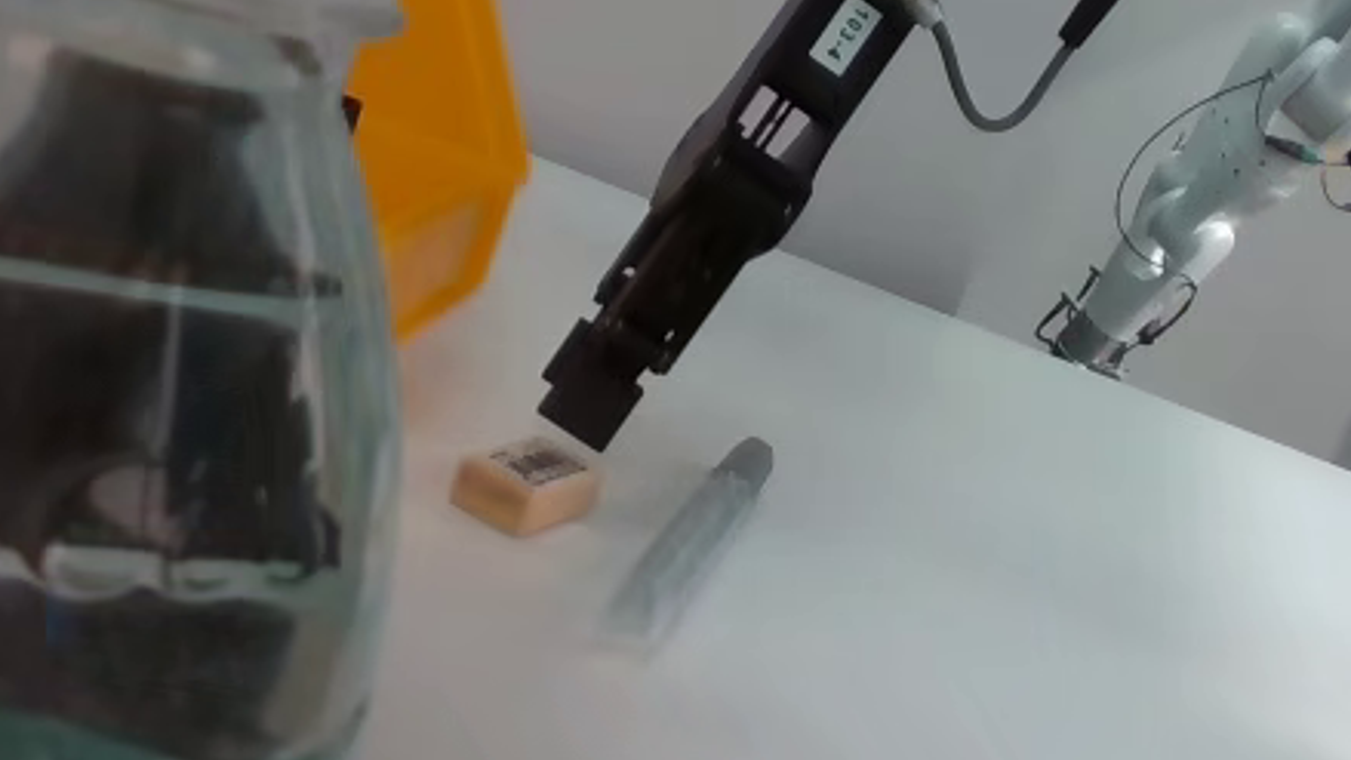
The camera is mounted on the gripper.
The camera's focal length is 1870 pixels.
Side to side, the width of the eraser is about 3.4 cm.
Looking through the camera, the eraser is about 44.4 cm away.
